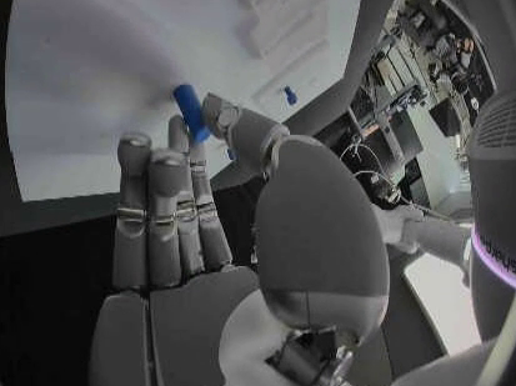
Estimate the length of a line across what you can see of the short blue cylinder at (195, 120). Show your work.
True size ≈ 4.4 cm
Edge pixels: (181, 86), (204, 141)
Size in pixels = √((204 − 181)² + (141 − 86)²) = 60 px
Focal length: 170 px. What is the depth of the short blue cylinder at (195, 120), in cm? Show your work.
Depth = focal length × true size ÷ size in pixels = 170 × 4.4 ÷ 60 = 12.5 cm
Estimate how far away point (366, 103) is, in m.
1.085
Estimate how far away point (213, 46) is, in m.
0.119
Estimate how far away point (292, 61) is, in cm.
17.6
